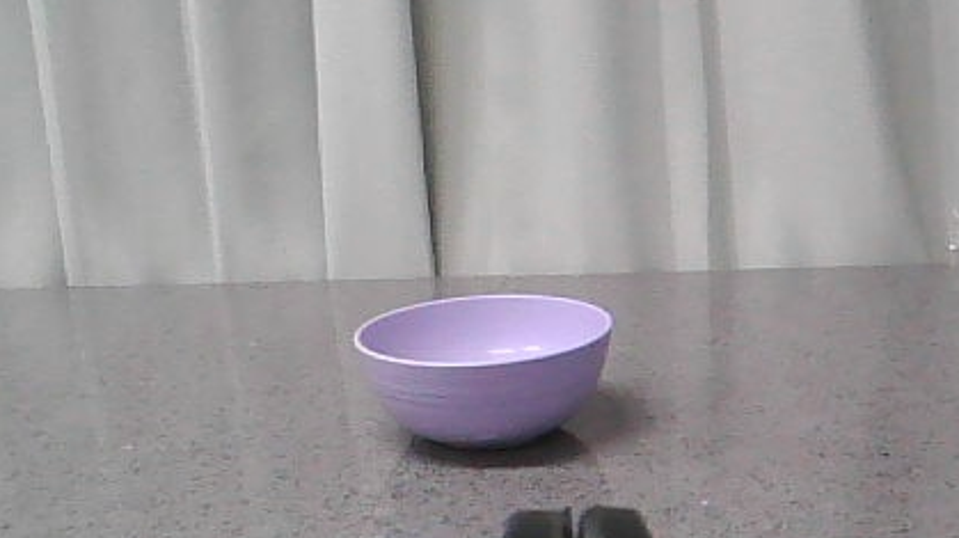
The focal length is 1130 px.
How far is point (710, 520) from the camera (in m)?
0.485
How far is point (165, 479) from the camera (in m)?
0.560
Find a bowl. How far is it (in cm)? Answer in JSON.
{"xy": [470, 369], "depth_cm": 52.3}
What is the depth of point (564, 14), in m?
0.935
